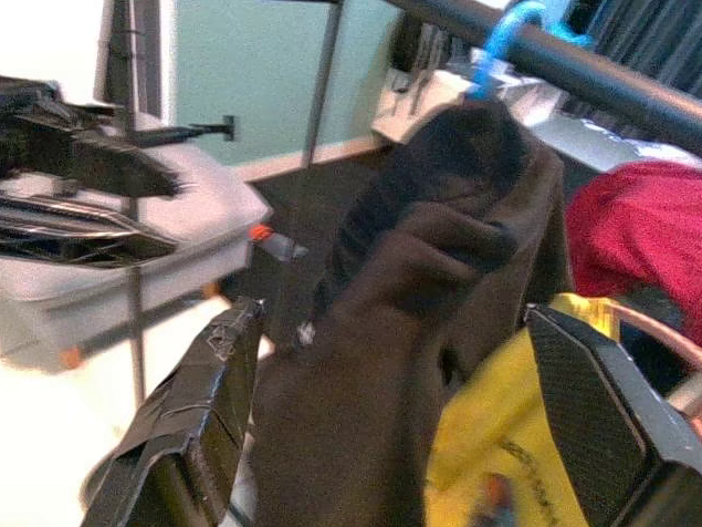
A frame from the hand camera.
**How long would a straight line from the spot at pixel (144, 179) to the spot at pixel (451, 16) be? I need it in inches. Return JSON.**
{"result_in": 8.1}

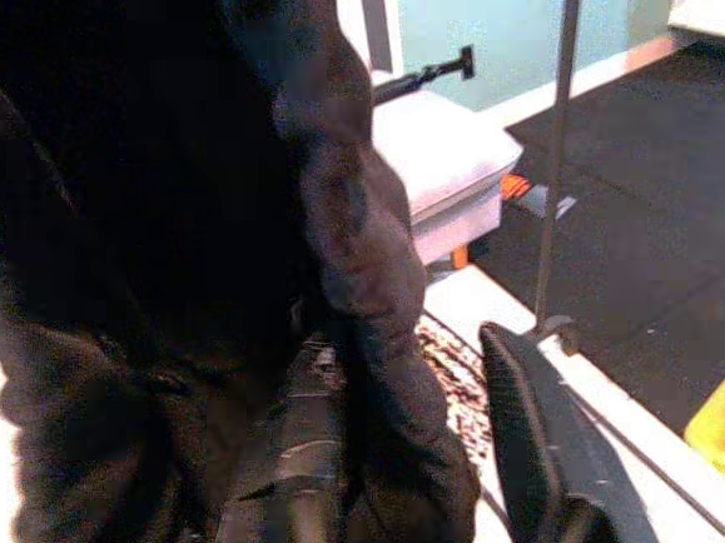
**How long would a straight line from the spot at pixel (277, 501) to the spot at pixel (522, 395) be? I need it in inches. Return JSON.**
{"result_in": 1.7}

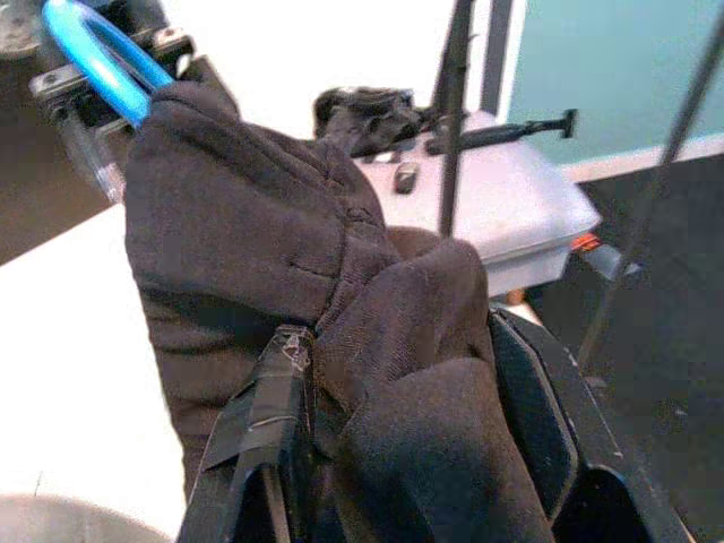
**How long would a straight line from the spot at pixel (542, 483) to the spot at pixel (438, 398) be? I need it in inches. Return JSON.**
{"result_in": 0.8}

